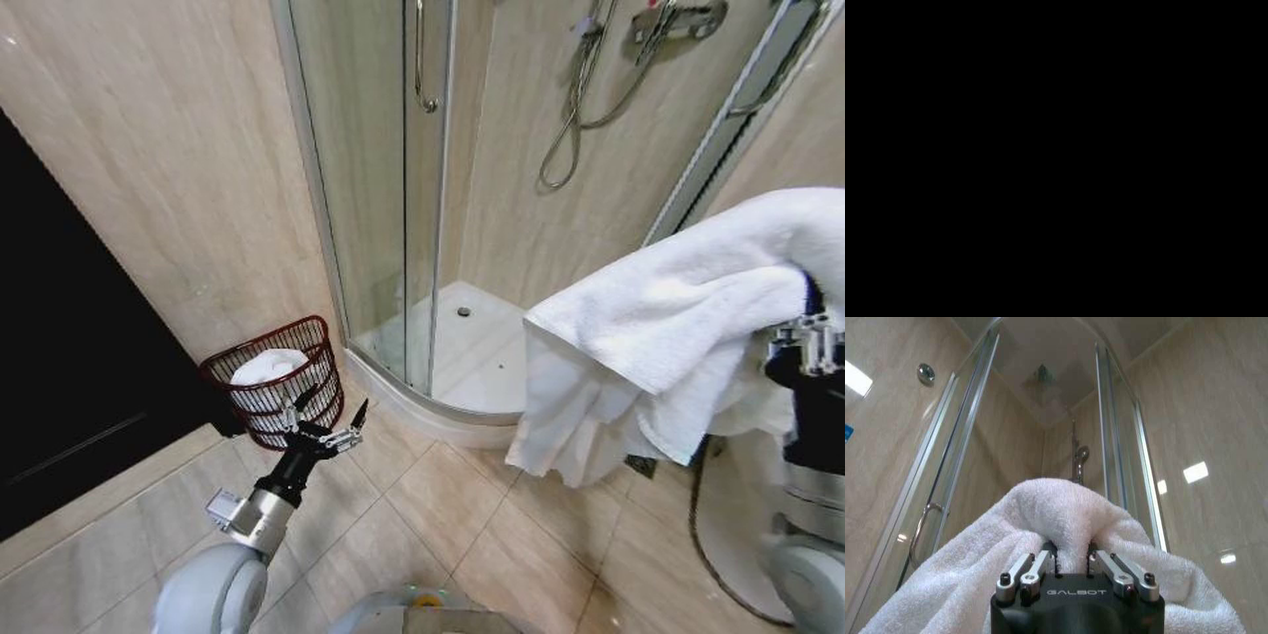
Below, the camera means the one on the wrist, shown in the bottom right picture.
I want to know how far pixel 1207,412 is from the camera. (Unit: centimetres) The camera is 107.0 centimetres from pixel 1207,412.
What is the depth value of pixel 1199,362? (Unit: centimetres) It's about 120.3 centimetres away.
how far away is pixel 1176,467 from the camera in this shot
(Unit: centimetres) About 106.9 centimetres.
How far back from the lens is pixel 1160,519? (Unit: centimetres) 99.4 centimetres or so.
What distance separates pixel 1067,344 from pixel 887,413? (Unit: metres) Around 1.075 metres.
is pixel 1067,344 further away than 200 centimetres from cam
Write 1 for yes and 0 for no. 0
